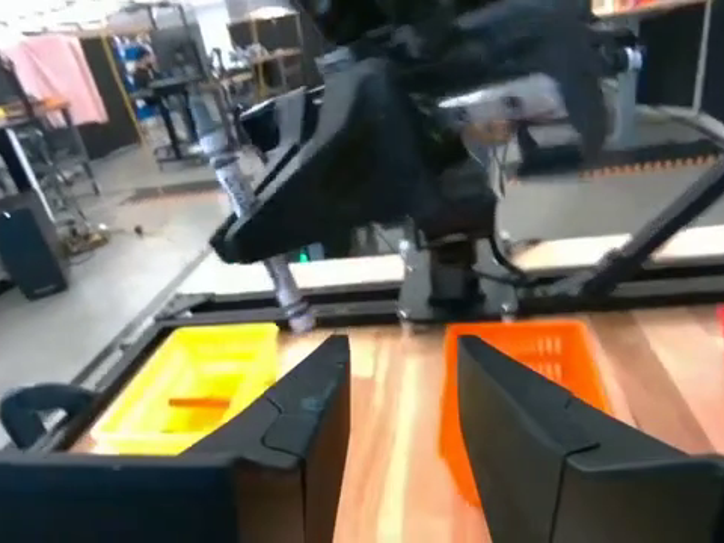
- range to pixel (154,349): 59.3 cm
- camera depth of pixel (489,207): 47.1 cm
- pixel (118,169) to pixel (404,178) depth separation: 561.2 cm
- pixel (415,261) z-depth: 62.7 cm
